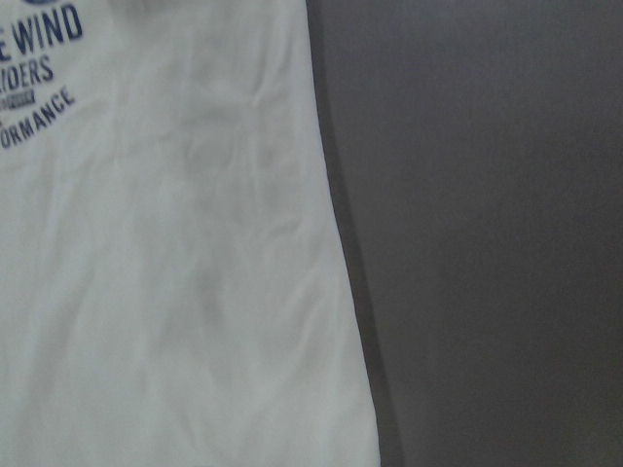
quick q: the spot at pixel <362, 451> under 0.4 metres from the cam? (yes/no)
yes
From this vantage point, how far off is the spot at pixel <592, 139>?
It's 0.162 metres away.
